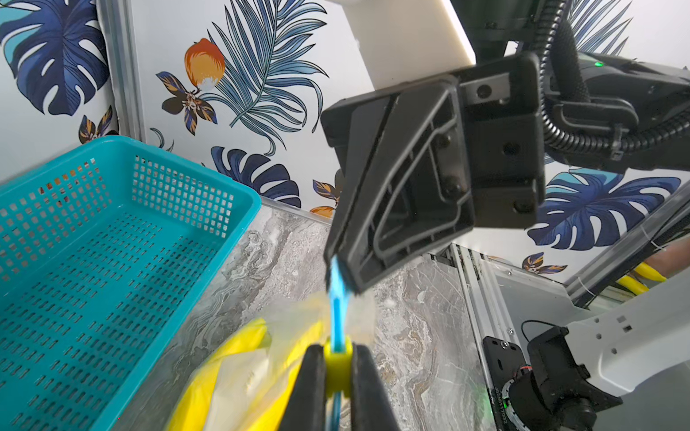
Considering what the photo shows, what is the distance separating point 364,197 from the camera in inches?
4.19

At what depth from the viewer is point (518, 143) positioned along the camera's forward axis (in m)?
0.133

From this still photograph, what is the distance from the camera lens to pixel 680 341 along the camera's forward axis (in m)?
0.298

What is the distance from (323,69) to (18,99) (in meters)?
0.433

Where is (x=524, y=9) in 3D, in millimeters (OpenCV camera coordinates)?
(83, -89, 132)

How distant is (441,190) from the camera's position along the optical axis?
0.436 feet

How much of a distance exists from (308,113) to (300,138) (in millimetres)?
53

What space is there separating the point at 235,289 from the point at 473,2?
440 millimetres

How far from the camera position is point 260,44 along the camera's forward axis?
0.483m

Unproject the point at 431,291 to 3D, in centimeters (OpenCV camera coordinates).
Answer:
(16.5, 13.4, 58.2)

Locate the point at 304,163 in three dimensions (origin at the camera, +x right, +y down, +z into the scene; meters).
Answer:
(-0.085, -0.105, 0.617)

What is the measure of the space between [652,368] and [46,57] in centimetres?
83.6

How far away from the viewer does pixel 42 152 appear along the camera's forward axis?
17.86 inches

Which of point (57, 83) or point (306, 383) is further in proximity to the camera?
point (57, 83)

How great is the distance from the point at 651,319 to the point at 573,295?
44.5cm

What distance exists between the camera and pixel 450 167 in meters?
0.132

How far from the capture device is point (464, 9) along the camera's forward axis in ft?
0.448

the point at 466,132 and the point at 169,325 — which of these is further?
the point at 169,325

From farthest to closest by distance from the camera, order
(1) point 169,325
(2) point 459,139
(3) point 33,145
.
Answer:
(3) point 33,145 > (1) point 169,325 > (2) point 459,139

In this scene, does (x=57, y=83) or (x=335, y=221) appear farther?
(x=57, y=83)

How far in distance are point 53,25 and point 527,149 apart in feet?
2.010

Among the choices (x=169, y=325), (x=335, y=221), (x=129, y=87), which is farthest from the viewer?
(x=129, y=87)

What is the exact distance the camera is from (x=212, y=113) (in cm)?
57.2
